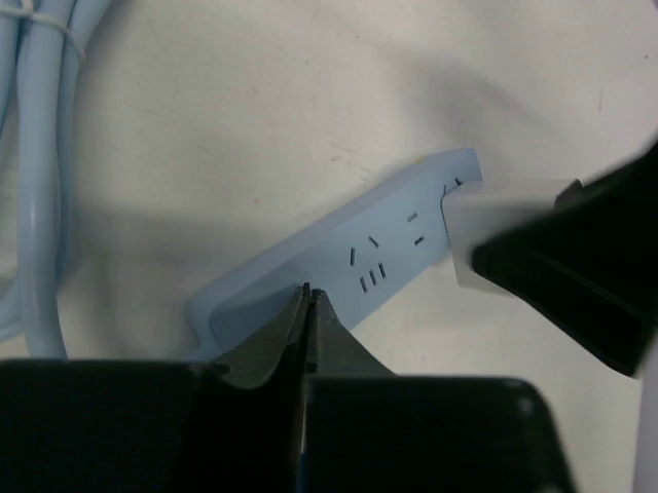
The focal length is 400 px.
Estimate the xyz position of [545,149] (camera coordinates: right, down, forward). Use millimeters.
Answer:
(180, -82, 329)

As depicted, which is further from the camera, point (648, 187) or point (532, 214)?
point (532, 214)

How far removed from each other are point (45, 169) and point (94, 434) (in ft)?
0.340

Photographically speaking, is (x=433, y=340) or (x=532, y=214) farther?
(x=433, y=340)

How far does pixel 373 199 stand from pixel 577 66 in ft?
0.997

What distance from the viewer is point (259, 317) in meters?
0.143

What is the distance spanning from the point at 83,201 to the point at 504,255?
16.2cm

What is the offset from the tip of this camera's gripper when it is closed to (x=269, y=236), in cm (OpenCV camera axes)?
(-1.9, -2.3, 2.7)

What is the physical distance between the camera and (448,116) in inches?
9.79

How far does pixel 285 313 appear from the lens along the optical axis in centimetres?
11.4

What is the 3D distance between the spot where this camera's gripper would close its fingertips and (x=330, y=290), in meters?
0.015

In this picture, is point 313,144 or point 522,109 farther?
point 522,109

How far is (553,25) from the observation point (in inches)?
12.84

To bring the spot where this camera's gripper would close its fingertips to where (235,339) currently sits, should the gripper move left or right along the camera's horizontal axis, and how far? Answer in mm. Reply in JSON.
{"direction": "left", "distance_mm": 26}

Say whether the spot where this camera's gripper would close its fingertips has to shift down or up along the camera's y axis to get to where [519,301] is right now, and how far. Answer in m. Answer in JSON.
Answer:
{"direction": "down", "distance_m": 0.024}

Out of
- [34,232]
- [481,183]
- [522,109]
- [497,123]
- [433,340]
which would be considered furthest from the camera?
[522,109]

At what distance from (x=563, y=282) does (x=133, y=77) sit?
0.572 feet

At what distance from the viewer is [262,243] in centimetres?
17.4

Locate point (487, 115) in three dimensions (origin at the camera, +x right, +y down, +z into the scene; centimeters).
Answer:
(11.0, -9.2, 27.5)

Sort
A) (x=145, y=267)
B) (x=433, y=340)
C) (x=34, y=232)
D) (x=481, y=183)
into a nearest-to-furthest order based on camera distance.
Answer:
(x=34, y=232), (x=145, y=267), (x=481, y=183), (x=433, y=340)

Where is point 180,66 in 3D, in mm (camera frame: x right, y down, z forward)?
(-55, -68, 149)

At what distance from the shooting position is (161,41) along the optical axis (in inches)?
5.67

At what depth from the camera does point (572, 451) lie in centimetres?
40.1

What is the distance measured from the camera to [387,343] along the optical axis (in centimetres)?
22.6

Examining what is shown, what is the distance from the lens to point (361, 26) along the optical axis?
201 mm

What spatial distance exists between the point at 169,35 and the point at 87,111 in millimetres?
41

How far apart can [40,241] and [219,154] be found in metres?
0.073
